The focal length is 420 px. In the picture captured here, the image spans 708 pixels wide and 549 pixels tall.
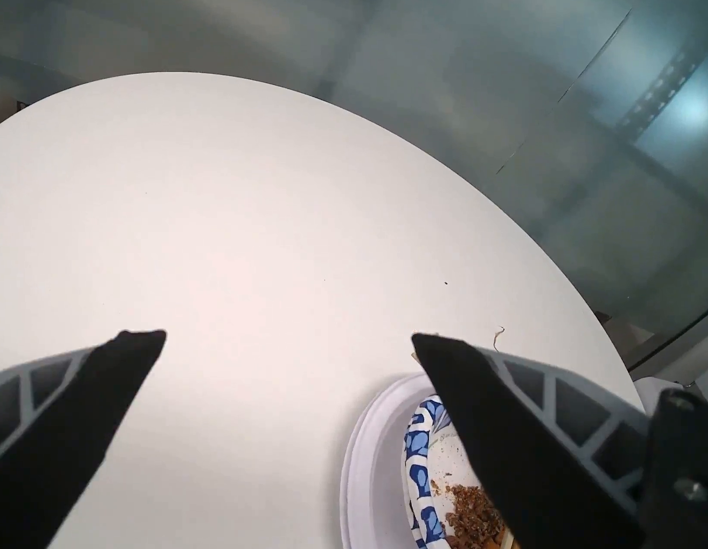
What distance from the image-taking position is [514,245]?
2.487 ft

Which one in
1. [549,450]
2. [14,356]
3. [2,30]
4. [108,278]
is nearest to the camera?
[549,450]

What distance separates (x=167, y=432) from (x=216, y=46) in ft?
2.476

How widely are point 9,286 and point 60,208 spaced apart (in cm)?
9.1

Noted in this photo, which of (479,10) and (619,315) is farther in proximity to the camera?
(619,315)

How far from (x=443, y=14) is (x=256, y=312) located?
2.331ft

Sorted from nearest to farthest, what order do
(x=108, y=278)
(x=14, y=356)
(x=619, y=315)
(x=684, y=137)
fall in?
1. (x=14, y=356)
2. (x=108, y=278)
3. (x=684, y=137)
4. (x=619, y=315)

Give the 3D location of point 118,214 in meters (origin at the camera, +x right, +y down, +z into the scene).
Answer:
(-0.212, -0.052, 0.352)

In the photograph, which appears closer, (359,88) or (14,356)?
(14,356)

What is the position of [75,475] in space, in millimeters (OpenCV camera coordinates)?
(-52, 40, 72)

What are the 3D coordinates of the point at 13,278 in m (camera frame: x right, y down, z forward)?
(-0.246, 0.007, 0.263)

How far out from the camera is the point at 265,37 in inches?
29.81

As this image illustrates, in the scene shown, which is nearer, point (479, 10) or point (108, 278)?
point (108, 278)

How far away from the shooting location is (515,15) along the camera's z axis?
76.6cm

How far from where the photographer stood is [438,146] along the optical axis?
98.4cm

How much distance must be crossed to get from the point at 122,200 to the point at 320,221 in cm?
22.9

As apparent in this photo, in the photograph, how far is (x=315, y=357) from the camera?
14.70 inches

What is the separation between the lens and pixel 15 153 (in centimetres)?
32.5

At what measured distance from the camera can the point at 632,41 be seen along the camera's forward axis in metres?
0.806

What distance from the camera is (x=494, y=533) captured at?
0.319 metres

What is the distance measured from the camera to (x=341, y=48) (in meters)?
0.797

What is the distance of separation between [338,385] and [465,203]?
504 mm

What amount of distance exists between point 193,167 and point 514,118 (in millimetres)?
765
